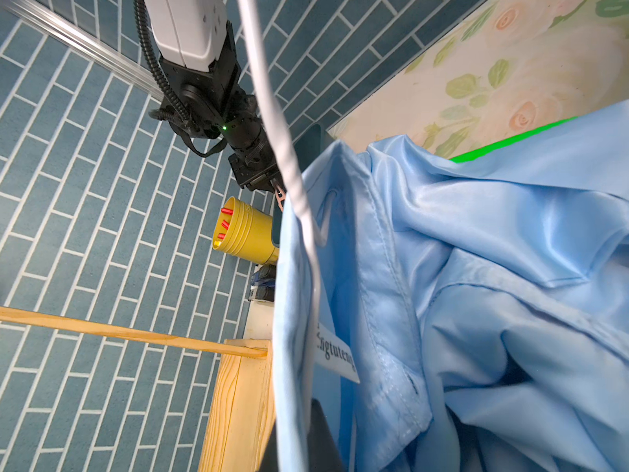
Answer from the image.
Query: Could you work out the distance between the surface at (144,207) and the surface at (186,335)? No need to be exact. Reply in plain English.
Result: The distance separating the surface at (144,207) and the surface at (186,335) is roughly 31 centimeters.
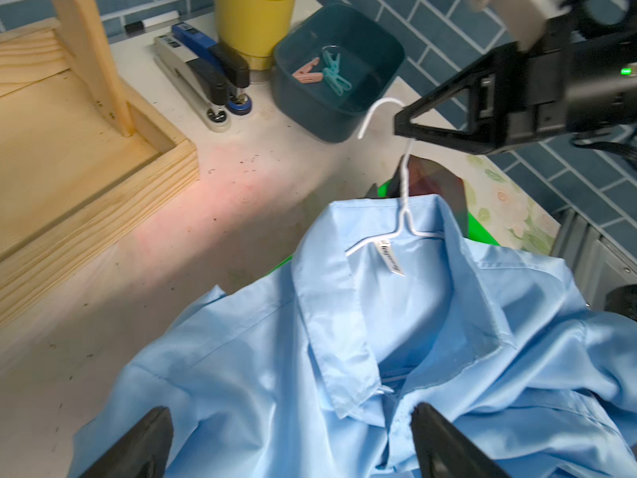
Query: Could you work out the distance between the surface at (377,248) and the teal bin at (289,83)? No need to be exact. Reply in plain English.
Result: The distance separating the surface at (377,248) and the teal bin at (289,83) is roughly 27 centimeters.
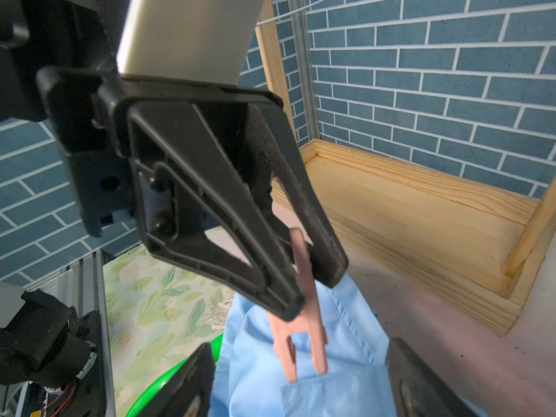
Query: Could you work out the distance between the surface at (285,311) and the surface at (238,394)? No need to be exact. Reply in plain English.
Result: The distance separating the surface at (285,311) and the surface at (238,394) is roughly 17 centimeters.
